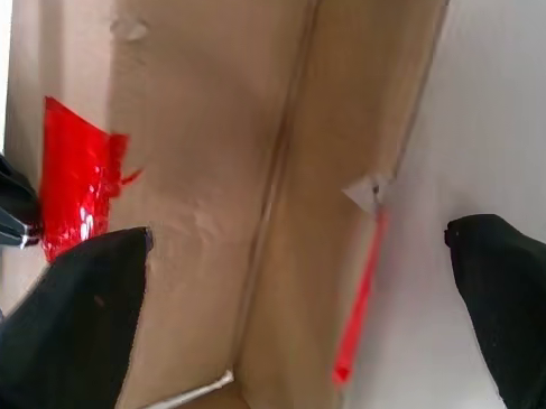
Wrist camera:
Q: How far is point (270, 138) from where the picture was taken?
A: Approx. 5.3 in.
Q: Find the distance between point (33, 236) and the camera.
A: Approx. 4.8 in.
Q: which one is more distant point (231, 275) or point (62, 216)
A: Point (231, 275).
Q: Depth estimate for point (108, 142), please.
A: Approx. 3.9 in.
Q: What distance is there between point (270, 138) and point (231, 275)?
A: Approx. 1.8 in.
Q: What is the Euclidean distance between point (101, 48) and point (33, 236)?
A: Approx. 2.4 in.
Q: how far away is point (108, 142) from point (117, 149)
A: Approx. 0.1 in.
